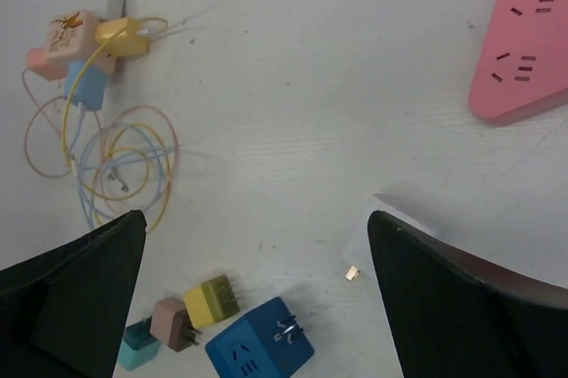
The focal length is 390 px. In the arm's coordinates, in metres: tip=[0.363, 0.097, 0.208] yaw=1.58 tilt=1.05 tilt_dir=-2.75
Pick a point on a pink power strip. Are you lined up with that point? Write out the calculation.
Pink power strip: pixel (524, 30)
Spot straight below the gripper: (389, 207)
Gap right in the picture ≈ 0.094 m
Gap up in the picture ≈ 0.112 m
Picture right, in the arm's axes = (cos(yaw), sin(yaw)) = (cos(1.58), sin(1.58)) = (-0.009, 1.000)
Picture up, in the arm's axes = (-sin(yaw), cos(yaw)) = (-1.000, -0.009)
Move = gap right · picture right + gap up · picture up = 0.094 · (-0.009, 1.000) + 0.112 · (-1.000, -0.009) = (-0.113, 0.093) m
Goal = tip + move = (0.363, 0.097) + (-0.113, 0.093) = (0.250, 0.190) m
Length of the move = √((-0.113)² + 0.093²) = 0.146 m
Lined up (within 0.02 m)? 0.146 ≥ 0.02, so no
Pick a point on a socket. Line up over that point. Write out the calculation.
Socket: pixel (69, 37)
Spot straight below the gripper: (389, 207)
Gap right in the picture ≈ -0.315 m
Gap up in the picture ≈ 0.183 m
Picture right, in the arm's axes = (cos(yaw), sin(yaw)) = (cos(1.58), sin(1.58)) = (-0.009, 1.000)
Picture up, in the arm's axes = (-sin(yaw), cos(yaw)) = (-1.000, -0.009)
Move = gap right · picture right + gap up · picture up = -0.315 · (-0.009, 1.000) + 0.183 · (-1.000, -0.009) = (-0.180, -0.317) m
Goal = tip + move = (0.363, 0.097) + (-0.180, -0.317) = (0.183, -0.220) m
Length of the move = √((-0.180)² + (-0.317)²) = 0.365 m
Already lined up (within 0.02 m)? 0.365 ≥ 0.02, so no
